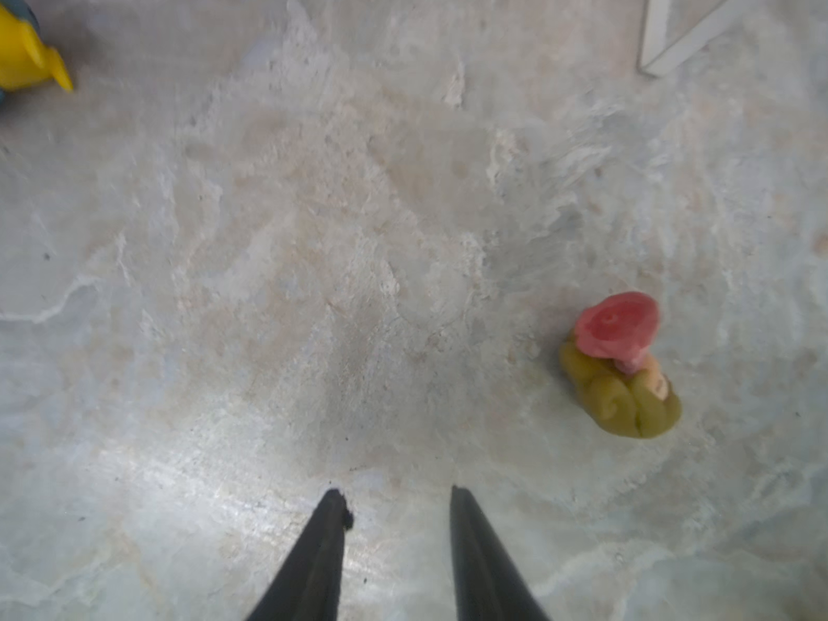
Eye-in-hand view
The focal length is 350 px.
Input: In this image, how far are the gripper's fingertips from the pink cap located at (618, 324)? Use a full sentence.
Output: Measured at the fingertips, my distance to the pink cap located at (618, 324) is 4 inches.
